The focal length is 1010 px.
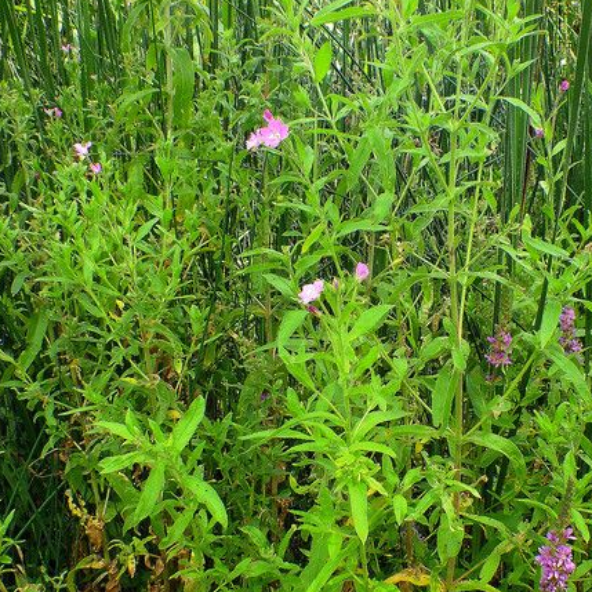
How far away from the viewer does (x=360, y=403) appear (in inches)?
40.3

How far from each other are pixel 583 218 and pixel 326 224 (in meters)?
0.71

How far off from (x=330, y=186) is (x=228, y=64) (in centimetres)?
31

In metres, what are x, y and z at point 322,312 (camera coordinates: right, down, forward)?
(0.03, 0.02, 1.09)

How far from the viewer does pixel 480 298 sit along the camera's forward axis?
139 cm

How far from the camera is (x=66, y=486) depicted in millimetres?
1406

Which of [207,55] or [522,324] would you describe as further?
[207,55]

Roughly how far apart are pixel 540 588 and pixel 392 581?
0.15 m

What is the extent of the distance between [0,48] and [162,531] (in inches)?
40.7

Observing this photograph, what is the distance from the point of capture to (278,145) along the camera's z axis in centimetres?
121

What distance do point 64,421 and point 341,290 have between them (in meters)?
0.48

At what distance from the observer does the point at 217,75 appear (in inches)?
53.3

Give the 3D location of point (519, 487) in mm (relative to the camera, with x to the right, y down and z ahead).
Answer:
(240, 206, 1084)

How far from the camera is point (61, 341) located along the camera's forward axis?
117 centimetres

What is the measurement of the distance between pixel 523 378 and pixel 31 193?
727 millimetres

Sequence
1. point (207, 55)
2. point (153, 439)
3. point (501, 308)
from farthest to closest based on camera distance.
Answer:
point (207, 55), point (501, 308), point (153, 439)

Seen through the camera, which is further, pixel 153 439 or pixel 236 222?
pixel 236 222

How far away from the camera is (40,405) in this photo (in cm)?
135

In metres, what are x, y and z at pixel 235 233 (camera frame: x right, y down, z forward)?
(-0.09, -0.09, 1.46)

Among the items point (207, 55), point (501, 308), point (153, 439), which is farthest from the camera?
point (207, 55)

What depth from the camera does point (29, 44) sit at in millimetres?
1857

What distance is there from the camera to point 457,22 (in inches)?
46.3

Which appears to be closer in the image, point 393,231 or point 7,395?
point 393,231
